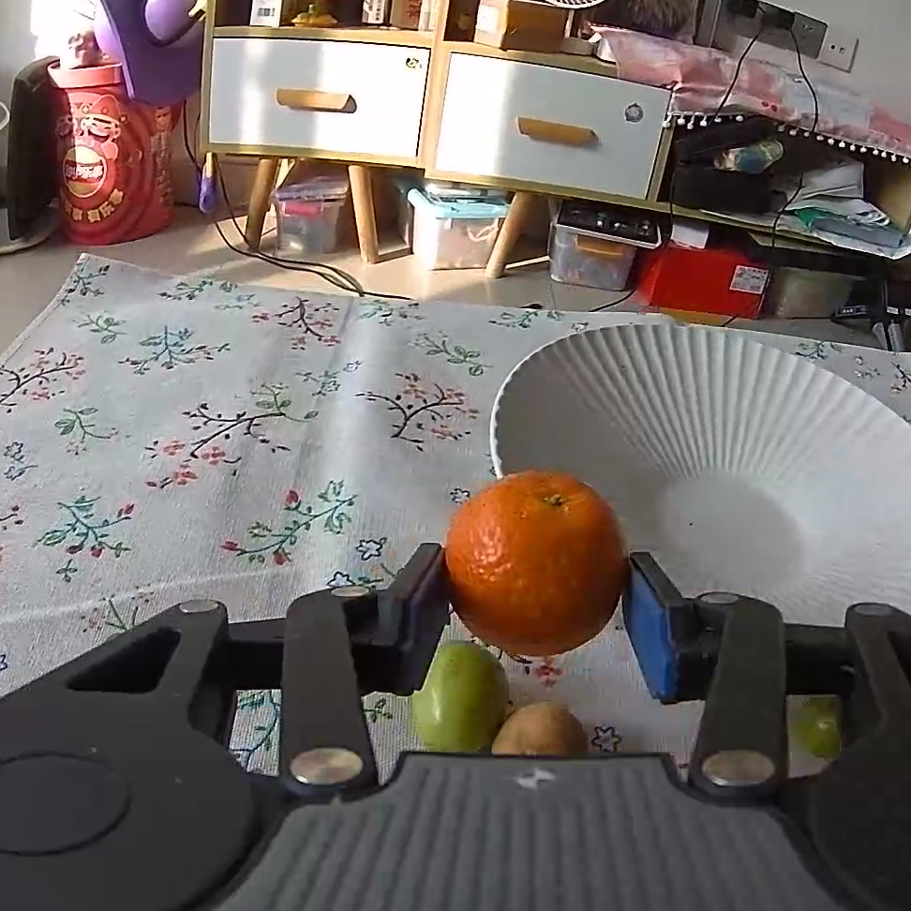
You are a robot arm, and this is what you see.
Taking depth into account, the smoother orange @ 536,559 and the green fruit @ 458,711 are 7.4 centimetres apart.
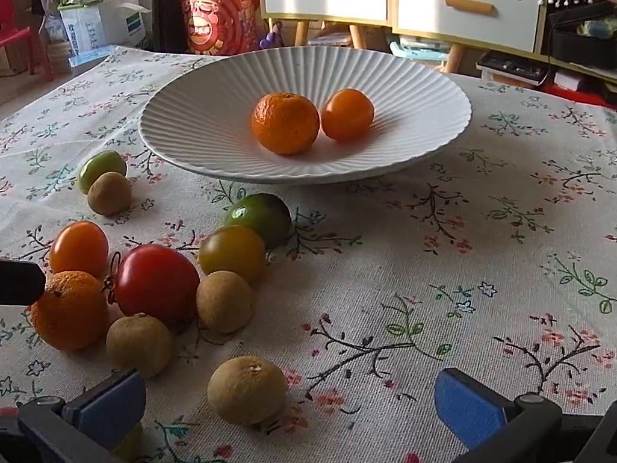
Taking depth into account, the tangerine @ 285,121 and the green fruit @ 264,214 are 7.7 centimetres apart.
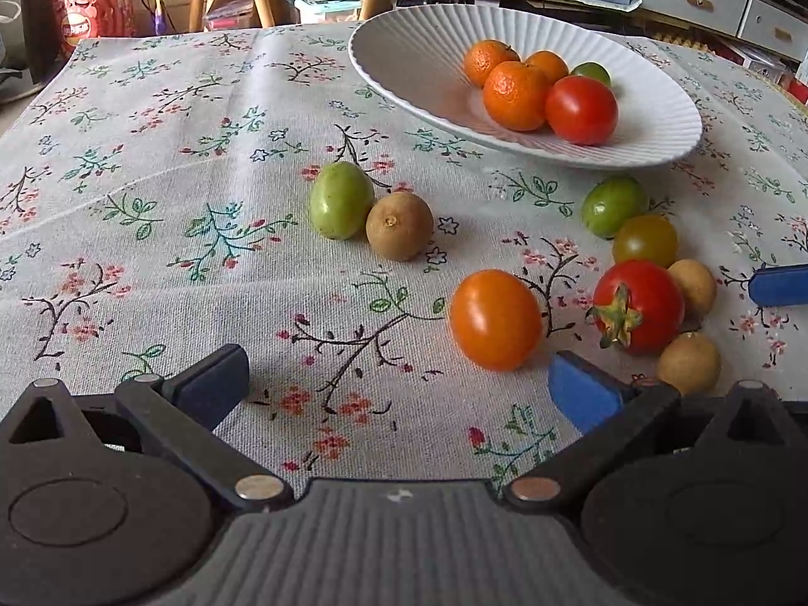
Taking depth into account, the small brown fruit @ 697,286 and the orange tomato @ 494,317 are 9.1 centimetres apart.
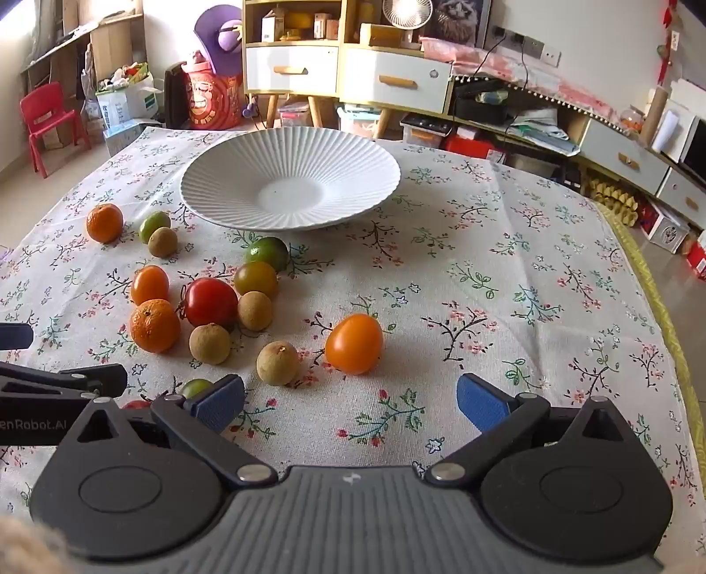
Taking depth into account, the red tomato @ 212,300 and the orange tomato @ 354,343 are 9.5 centimetres apart.
